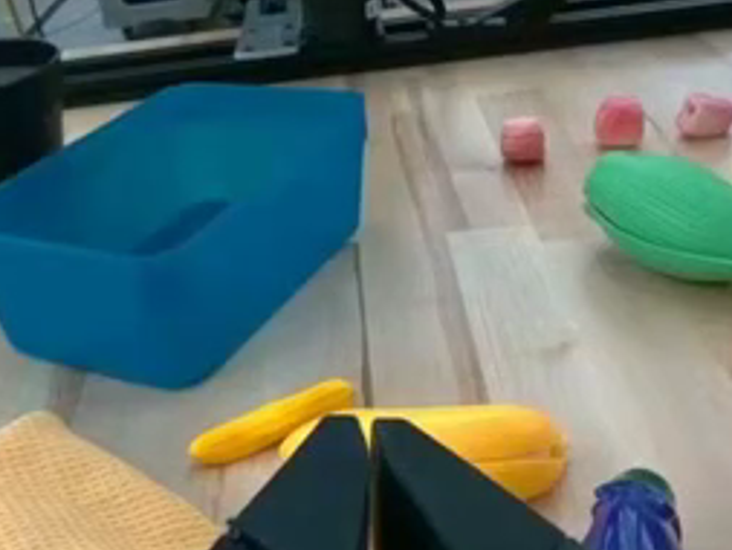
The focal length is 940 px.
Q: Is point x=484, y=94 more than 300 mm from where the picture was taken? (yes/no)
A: yes
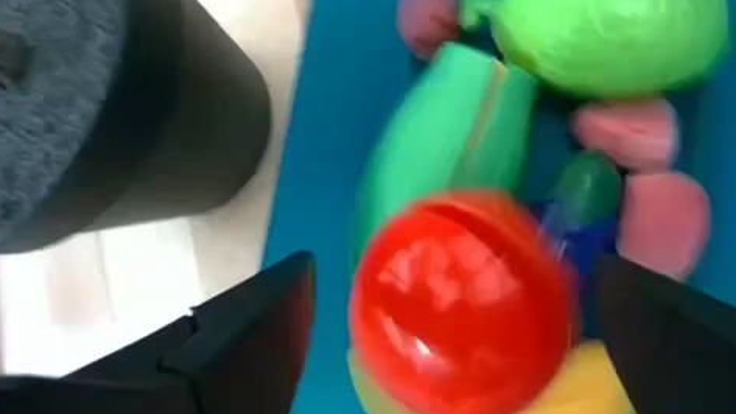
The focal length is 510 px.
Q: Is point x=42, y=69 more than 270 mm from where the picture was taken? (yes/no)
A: no
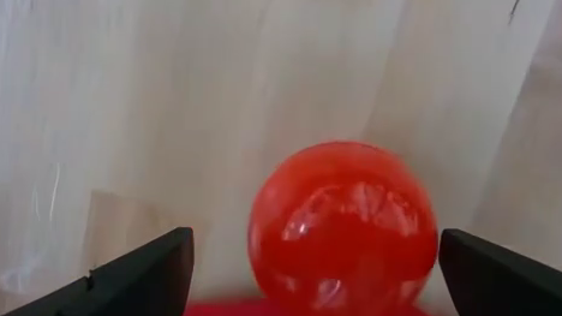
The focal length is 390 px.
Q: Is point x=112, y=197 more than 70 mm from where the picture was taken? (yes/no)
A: yes
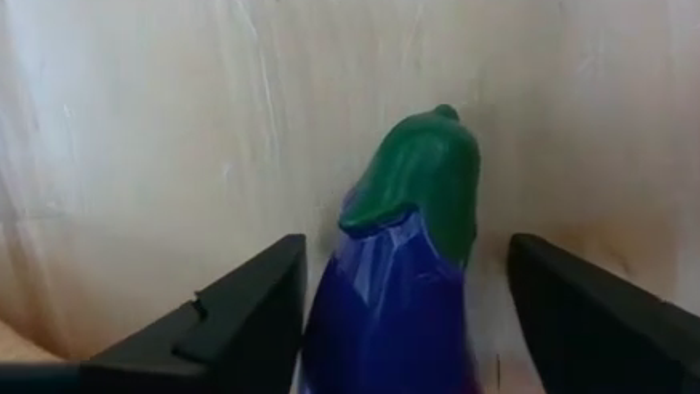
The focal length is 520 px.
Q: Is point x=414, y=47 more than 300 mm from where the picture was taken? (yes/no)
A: no
